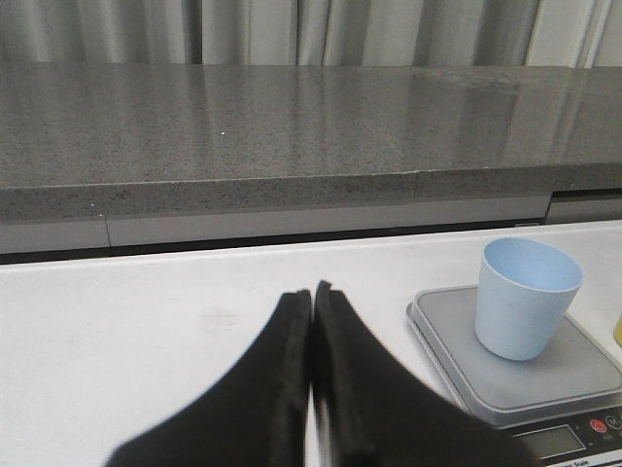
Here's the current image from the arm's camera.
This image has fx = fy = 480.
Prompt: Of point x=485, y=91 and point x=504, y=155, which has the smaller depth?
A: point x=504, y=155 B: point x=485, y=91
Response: A

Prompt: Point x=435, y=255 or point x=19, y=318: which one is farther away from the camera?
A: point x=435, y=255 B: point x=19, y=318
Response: A

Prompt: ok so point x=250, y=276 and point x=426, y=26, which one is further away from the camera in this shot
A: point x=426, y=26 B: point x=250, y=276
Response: A

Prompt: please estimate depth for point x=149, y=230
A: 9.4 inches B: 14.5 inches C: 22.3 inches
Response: C

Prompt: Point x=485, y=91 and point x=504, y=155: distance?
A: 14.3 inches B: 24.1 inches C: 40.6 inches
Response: A

